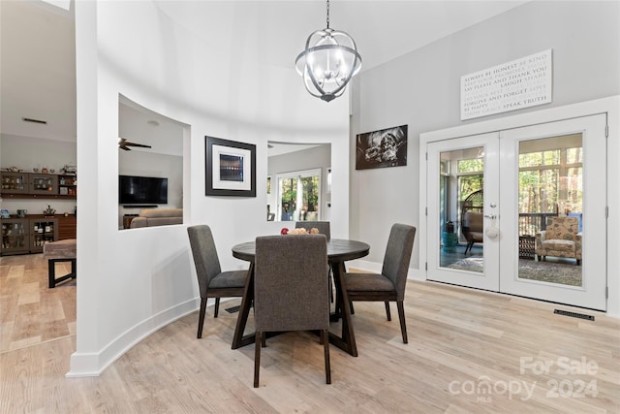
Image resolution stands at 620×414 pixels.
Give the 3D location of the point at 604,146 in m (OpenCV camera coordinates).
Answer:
(2.80, -0.57, 2.76)

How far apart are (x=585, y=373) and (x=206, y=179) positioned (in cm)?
336

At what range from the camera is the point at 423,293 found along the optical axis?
3.51 meters

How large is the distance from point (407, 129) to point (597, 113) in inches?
77.5

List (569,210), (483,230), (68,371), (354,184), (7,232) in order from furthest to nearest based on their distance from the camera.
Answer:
1. (7,232)
2. (354,184)
3. (483,230)
4. (569,210)
5. (68,371)

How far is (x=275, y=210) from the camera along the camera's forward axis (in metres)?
8.41

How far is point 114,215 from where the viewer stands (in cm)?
211

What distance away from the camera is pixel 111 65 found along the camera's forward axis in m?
2.04

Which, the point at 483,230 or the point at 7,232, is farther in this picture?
the point at 7,232

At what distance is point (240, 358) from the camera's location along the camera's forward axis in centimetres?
204

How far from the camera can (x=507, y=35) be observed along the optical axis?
3316 millimetres

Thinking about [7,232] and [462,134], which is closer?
[462,134]

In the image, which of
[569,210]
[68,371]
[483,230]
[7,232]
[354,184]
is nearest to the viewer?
[68,371]

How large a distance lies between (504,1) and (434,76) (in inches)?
39.0

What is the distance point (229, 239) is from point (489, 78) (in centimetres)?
359

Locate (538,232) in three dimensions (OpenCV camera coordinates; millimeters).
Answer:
(2526, 279, 3215)

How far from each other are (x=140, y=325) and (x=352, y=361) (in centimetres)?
170

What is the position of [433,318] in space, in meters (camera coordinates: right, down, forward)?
(1.16, 1.05, 2.72)

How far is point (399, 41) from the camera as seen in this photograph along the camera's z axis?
3867mm

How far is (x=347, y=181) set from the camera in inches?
163

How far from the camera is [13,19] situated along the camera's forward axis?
286 centimetres

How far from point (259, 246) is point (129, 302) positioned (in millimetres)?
1350

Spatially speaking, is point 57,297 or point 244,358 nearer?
point 244,358
